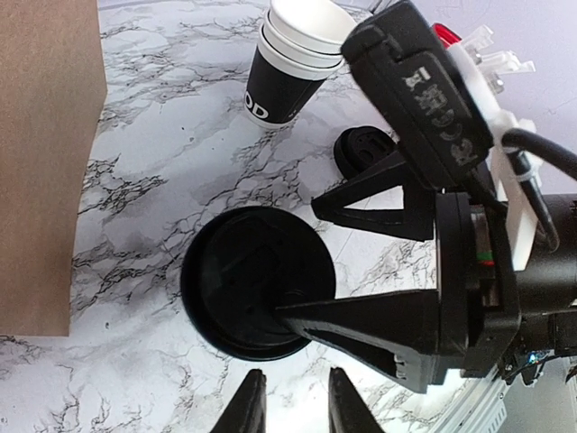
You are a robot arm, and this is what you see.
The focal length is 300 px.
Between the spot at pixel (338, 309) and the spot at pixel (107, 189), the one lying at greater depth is the spot at pixel (107, 189).
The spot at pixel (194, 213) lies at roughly 28 cm from the camera.
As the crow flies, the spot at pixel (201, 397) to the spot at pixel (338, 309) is 18 cm.
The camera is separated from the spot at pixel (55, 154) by 18 cm.
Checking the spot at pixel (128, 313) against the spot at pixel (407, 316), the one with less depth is the spot at pixel (407, 316).
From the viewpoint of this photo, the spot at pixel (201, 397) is 22 cm away.
